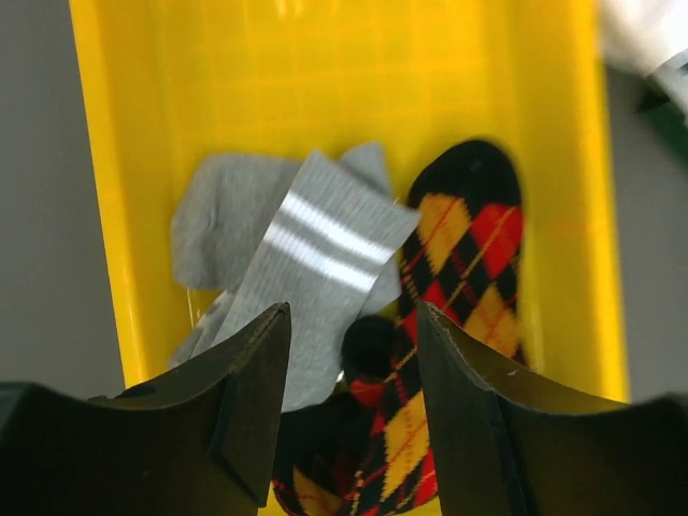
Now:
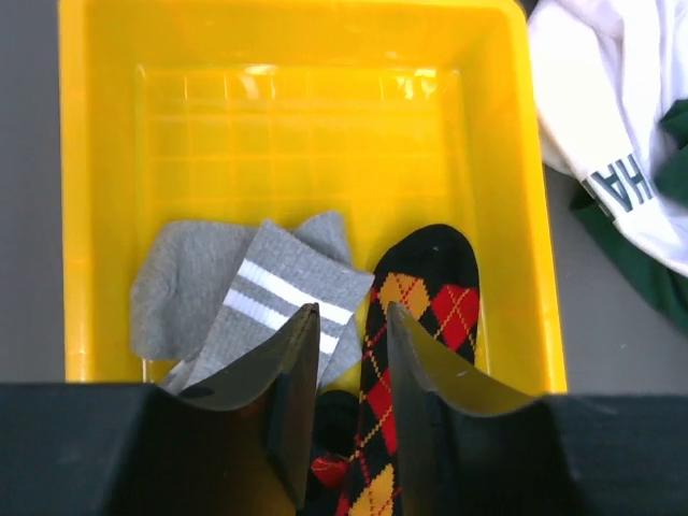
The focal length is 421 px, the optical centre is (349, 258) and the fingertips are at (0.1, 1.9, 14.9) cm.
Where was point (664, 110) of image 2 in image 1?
out of view
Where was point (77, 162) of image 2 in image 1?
[101, 99]
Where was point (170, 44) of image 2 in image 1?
out of view
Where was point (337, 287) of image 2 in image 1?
[386, 225]
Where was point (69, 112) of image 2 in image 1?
[87, 47]
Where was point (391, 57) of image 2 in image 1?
out of view
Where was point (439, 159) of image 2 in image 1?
[480, 66]
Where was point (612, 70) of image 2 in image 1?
out of view
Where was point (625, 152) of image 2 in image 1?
out of view
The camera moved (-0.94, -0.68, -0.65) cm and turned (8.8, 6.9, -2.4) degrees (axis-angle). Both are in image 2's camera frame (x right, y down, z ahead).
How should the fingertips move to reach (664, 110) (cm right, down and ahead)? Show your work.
In image 1: out of view, so can't triangulate
Depth by eye ≈ 27.0 cm
Right of the camera ≈ 20.5 cm
Down from the camera ≈ -9.7 cm
Offset = (right, down, depth) - fingertips = (20.5, -9.7, 27.0) - (0.1, 1.9, 14.9) = (20.4, -11.6, 12.1) cm
Between the fingers? no
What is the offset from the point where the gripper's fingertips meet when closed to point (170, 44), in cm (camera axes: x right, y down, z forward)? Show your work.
In image 1: out of view, so can't triangulate
Depth by eye ≈ 24.1 cm
Right of the camera ≈ -10.4 cm
Down from the camera ≈ -12.4 cm
Offset = (right, down, depth) - fingertips = (-10.4, -12.4, 24.1) - (0.1, 1.9, 14.9) = (-10.5, -14.3, 9.2) cm
Between the fingers? no
